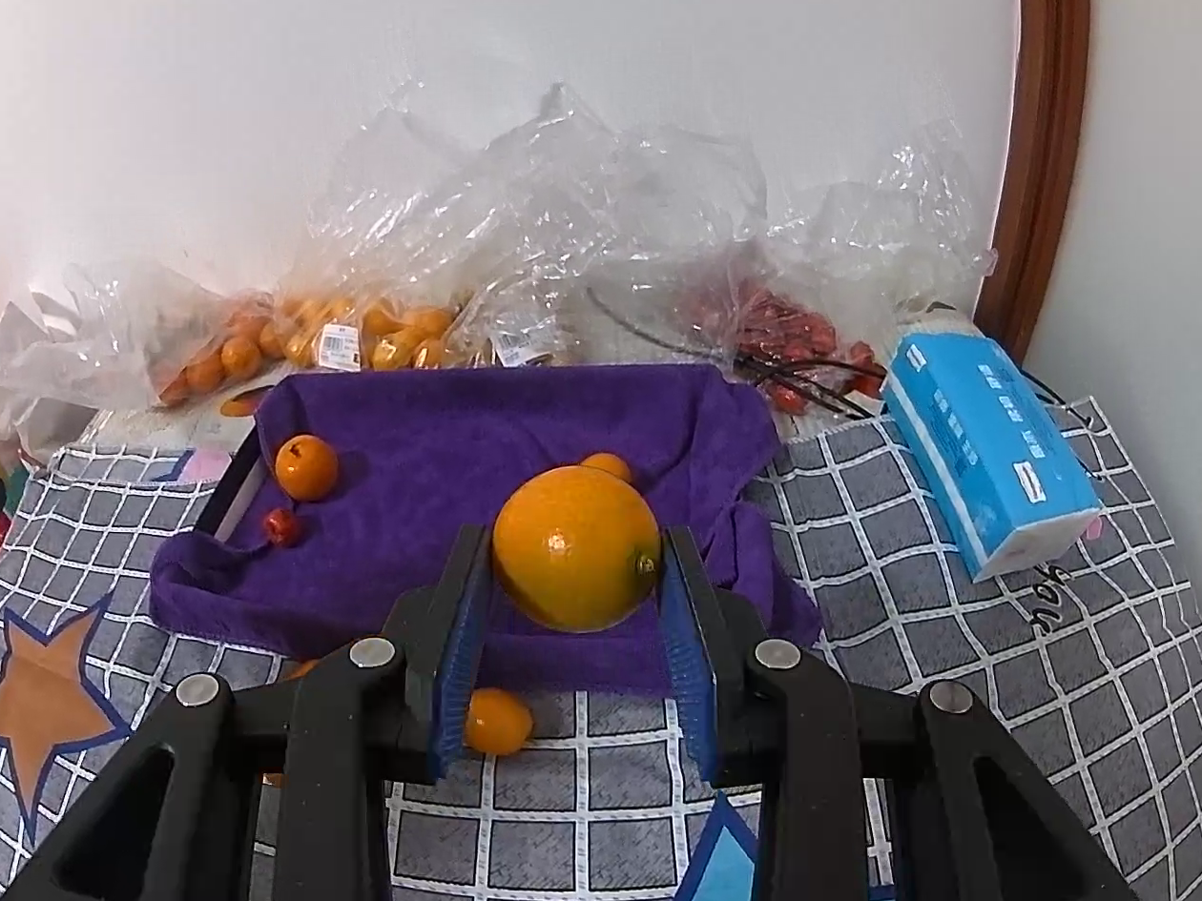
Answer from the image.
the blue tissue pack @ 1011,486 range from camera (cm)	24.2
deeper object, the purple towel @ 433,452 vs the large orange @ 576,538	purple towel
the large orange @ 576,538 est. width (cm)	3.2
